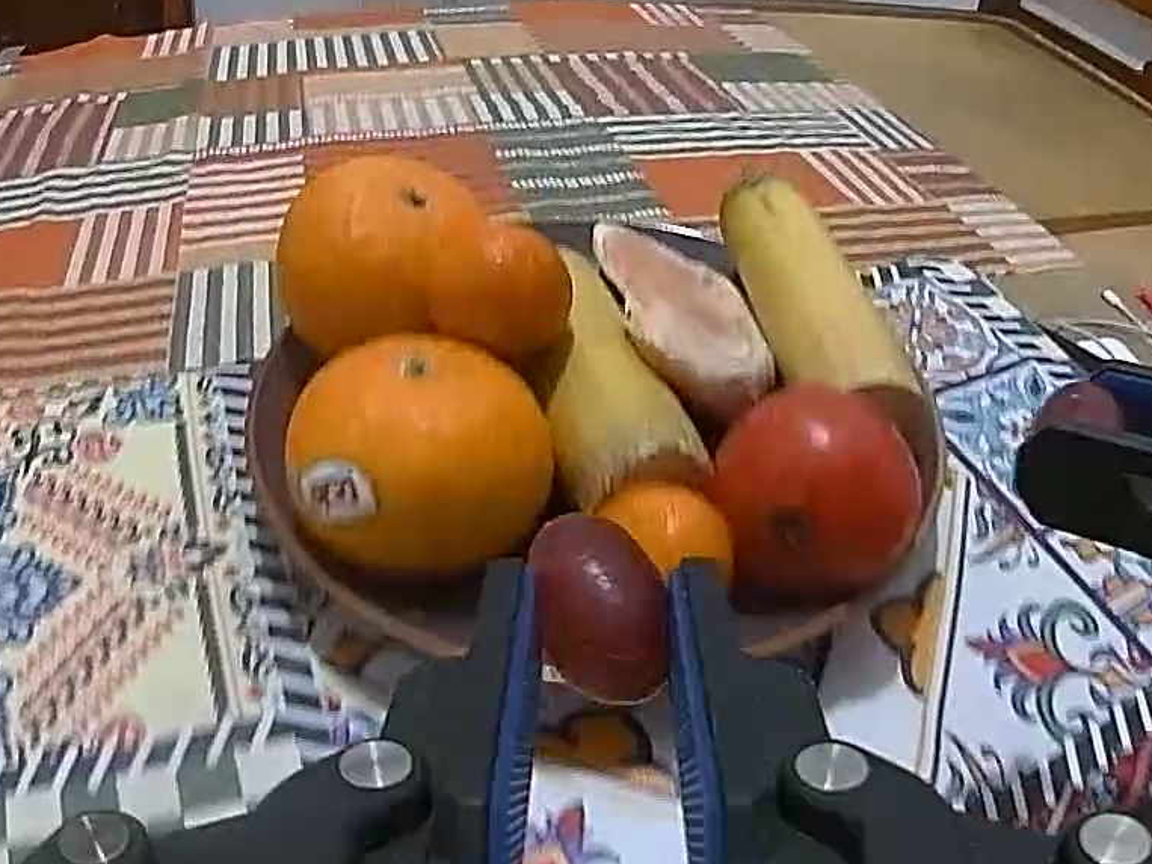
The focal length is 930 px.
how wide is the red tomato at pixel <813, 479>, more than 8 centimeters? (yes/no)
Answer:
no
